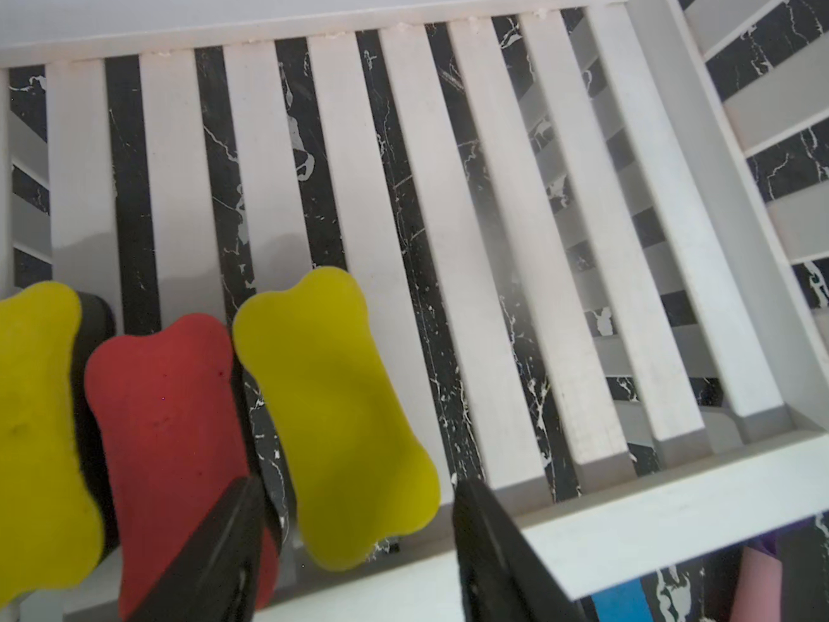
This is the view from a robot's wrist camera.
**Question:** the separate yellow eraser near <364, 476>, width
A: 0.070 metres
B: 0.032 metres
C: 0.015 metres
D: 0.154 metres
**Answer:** B

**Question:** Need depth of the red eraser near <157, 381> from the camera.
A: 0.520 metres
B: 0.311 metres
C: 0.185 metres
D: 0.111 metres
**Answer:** D

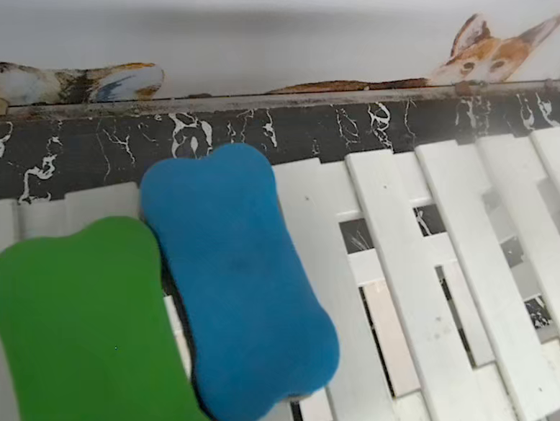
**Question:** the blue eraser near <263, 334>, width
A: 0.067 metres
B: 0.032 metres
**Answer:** B

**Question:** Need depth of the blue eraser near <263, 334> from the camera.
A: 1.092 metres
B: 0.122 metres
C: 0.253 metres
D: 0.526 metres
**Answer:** B

